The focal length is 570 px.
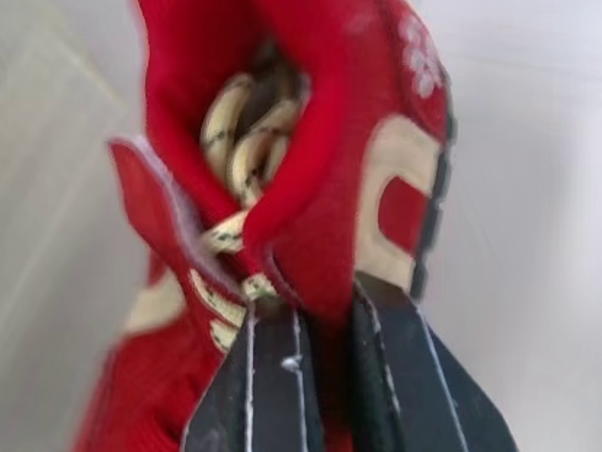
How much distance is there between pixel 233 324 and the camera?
9.2 cm

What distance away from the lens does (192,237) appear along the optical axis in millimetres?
95

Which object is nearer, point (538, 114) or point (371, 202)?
point (371, 202)

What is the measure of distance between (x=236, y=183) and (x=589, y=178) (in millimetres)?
102

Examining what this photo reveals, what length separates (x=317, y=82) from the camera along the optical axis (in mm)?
90

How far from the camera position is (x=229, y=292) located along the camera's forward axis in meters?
0.091

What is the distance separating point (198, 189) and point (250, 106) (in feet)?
0.067

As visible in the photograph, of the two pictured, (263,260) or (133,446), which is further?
(133,446)

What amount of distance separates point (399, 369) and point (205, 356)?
0.051 m

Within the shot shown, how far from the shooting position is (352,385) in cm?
8.3

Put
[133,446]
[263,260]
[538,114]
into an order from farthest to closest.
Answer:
[538,114], [133,446], [263,260]

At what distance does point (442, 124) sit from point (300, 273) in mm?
52

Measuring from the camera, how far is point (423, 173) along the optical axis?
11.0 cm

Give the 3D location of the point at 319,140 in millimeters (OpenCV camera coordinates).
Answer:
(2, -12, 83)

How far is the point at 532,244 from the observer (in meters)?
0.146

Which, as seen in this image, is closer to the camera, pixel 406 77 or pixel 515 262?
pixel 406 77

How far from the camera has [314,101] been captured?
89mm

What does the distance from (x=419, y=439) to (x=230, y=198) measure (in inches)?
1.94

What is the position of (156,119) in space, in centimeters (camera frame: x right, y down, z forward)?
(-2.6, -1.9, 10.3)

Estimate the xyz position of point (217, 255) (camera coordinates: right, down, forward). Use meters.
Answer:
(-0.014, 0.005, 0.092)

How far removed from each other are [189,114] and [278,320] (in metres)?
0.048

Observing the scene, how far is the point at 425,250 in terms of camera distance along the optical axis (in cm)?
15.0

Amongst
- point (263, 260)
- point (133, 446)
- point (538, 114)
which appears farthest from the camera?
point (538, 114)
